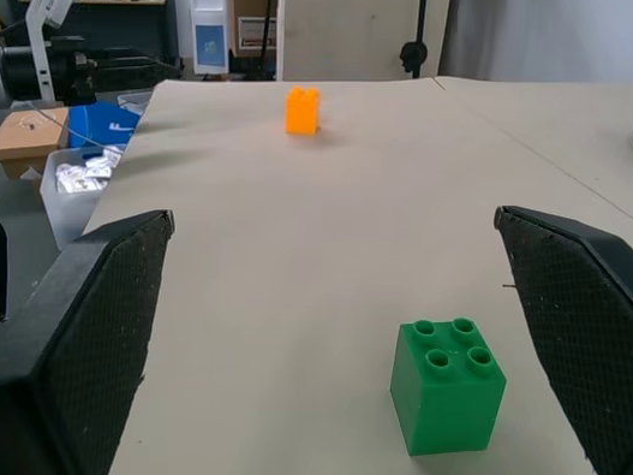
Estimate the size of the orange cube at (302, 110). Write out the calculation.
Real size ~ 4.5 cm
Endpoints: (302, 89), (302, 134)
Size in pixels = 134 - 89 = 45 px
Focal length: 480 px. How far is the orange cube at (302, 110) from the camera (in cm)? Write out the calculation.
Distance = focal length * real size / size in pixels = 480 * 4.5 / 45 = 48.0 cm
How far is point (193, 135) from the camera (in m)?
0.478
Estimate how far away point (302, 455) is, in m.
0.178
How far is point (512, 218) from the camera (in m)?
0.097
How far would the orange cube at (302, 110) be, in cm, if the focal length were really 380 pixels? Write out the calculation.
Distance = focal length * real size / size in pixels = 380 * 4.5 / 45 = 38.0 cm
